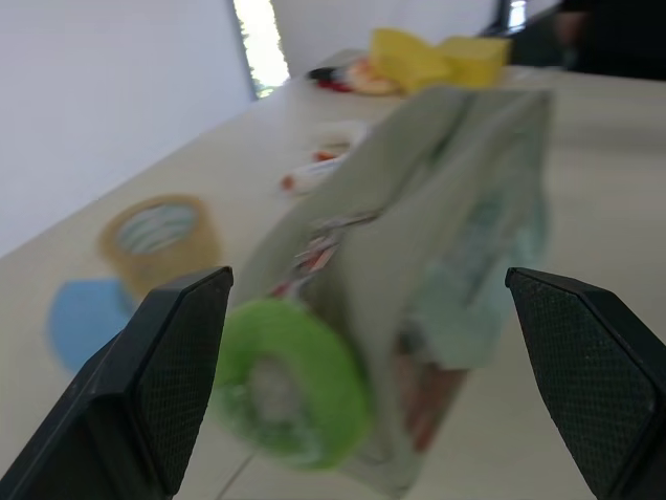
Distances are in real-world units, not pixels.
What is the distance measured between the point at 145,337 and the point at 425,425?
0.190 meters

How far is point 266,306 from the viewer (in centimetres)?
15.7

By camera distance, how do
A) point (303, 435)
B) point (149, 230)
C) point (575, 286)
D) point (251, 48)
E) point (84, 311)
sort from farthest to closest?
1. point (251, 48)
2. point (149, 230)
3. point (84, 311)
4. point (303, 435)
5. point (575, 286)

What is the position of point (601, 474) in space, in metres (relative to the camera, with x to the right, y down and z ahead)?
(0.044, 0.037, 0.067)

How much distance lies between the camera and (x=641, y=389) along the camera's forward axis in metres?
0.060

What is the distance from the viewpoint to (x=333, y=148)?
0.536m

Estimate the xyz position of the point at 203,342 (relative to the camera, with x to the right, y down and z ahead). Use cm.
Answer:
(-2.6, 1.8, 8.2)

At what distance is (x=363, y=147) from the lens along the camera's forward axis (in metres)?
0.234

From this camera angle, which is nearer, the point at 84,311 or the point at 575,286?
the point at 575,286

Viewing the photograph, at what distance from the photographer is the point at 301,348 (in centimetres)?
14.9

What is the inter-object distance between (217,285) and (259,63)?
0.921m

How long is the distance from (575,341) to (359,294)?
0.293 ft

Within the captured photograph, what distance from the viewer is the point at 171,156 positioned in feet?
1.897

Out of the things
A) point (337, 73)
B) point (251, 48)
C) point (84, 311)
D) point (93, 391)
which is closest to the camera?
point (93, 391)

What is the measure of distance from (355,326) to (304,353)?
0.072 feet

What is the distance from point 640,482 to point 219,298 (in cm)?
8.2

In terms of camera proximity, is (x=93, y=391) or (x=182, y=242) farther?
(x=182, y=242)

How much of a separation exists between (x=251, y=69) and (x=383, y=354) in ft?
2.948

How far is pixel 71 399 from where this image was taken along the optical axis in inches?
2.25

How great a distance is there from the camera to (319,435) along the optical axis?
0.148m

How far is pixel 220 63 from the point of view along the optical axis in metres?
0.846

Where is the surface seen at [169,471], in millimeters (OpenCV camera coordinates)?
(-27, 36, 66)

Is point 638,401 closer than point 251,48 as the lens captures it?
Yes
